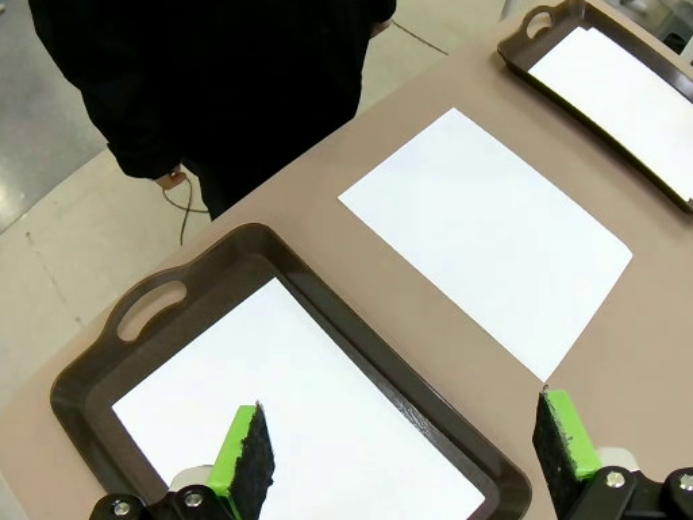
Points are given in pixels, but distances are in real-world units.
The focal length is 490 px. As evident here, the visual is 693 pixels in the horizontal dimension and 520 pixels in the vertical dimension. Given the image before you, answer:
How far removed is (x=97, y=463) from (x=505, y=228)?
0.494 meters

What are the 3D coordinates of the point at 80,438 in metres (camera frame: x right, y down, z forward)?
(-0.255, 0.169, 0.396)

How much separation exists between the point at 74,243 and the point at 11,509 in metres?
0.911

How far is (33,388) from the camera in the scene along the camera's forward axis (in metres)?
0.431

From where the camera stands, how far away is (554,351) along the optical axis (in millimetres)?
473

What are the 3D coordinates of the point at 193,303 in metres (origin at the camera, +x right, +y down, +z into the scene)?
(-0.154, 0.043, 0.476)

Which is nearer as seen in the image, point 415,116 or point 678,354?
point 678,354

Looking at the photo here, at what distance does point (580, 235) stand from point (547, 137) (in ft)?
0.488

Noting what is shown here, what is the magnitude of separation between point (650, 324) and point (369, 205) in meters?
0.358

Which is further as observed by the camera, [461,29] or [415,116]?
[461,29]

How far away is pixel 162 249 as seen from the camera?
148.8 centimetres

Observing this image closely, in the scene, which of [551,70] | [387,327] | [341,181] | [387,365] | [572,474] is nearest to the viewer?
[572,474]

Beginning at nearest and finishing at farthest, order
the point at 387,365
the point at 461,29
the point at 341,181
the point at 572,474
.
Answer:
1. the point at 572,474
2. the point at 387,365
3. the point at 341,181
4. the point at 461,29

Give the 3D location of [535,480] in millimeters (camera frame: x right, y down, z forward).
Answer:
(181, 215, 417)

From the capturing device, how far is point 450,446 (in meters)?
0.425

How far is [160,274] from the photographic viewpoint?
17.98 inches

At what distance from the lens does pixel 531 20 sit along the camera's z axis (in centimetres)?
69.3

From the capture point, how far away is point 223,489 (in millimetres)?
99

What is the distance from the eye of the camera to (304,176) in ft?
1.811

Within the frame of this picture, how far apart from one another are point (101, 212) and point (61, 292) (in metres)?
0.308

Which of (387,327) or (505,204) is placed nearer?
(387,327)

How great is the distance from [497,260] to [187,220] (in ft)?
4.058

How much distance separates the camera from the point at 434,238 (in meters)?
0.524
